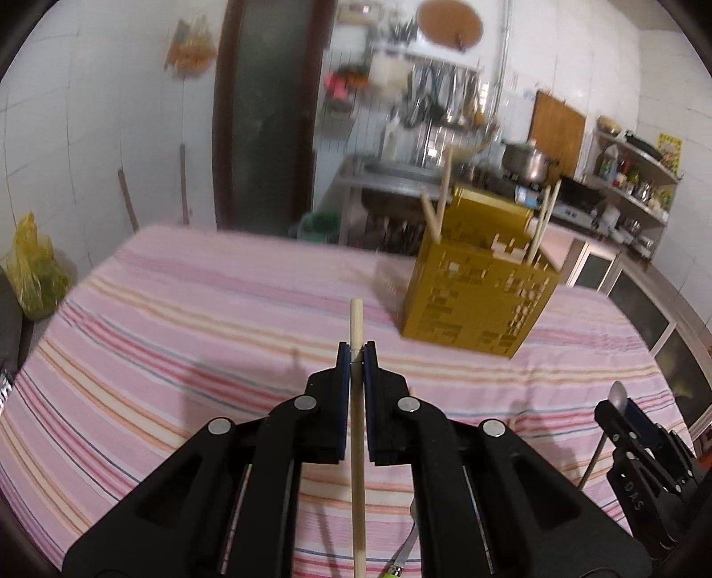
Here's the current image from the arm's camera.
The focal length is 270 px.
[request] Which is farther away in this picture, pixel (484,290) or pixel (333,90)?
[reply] pixel (333,90)
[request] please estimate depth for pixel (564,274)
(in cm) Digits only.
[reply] 112.8
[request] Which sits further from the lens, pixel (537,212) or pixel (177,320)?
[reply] pixel (537,212)
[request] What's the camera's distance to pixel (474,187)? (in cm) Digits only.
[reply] 118.2
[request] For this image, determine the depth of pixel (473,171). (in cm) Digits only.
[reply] 127.7
